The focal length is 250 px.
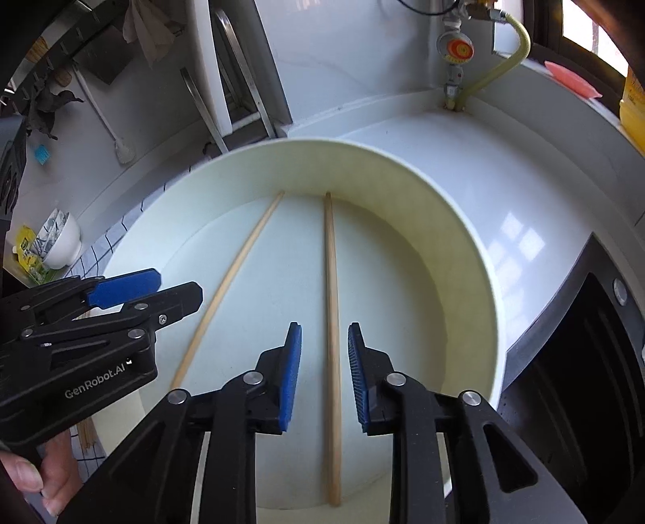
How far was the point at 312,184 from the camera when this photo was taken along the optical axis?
210mm

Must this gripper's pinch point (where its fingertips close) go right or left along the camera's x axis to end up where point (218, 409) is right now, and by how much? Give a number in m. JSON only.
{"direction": "left", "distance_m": 0.033}

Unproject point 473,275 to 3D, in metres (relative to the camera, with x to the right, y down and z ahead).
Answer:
(0.078, 0.000, 0.112)

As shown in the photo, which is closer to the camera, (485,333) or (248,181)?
(485,333)

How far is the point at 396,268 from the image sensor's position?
17.2cm

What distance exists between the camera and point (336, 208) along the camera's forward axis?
0.21m

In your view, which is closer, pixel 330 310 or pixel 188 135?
pixel 330 310

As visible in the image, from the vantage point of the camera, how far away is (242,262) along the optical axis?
199mm

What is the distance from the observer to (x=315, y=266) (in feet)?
0.61

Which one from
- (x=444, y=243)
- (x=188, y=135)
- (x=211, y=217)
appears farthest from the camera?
(x=188, y=135)

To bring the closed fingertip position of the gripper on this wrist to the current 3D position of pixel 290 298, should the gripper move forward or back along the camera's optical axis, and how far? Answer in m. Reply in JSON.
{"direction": "forward", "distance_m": 0.046}

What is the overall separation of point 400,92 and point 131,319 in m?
0.42

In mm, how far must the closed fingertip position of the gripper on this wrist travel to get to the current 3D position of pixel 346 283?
56

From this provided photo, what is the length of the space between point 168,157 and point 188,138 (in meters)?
0.06

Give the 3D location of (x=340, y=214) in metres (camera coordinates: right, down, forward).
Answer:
(0.014, -0.051, 0.204)

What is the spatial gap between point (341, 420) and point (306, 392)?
2.8cm

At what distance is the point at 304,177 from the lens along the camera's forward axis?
207mm

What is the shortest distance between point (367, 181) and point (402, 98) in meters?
0.25

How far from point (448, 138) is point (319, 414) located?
362mm

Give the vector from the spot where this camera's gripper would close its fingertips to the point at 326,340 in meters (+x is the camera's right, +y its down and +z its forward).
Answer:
(0.001, 0.006, 0.027)

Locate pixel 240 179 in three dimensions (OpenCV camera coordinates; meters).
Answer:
(-0.078, -0.090, 0.212)

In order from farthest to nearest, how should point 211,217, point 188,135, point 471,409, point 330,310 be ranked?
point 188,135 > point 211,217 > point 330,310 > point 471,409

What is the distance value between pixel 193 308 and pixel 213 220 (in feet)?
0.43

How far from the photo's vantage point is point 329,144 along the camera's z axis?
17.3 centimetres

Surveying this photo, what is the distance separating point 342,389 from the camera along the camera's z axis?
0.14 meters

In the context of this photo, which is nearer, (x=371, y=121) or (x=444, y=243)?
(x=444, y=243)

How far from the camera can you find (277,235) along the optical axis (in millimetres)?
206
